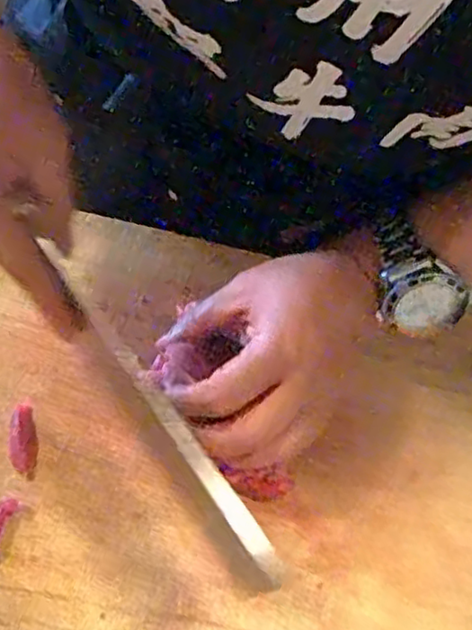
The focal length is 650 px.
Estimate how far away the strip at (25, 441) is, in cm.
37.1
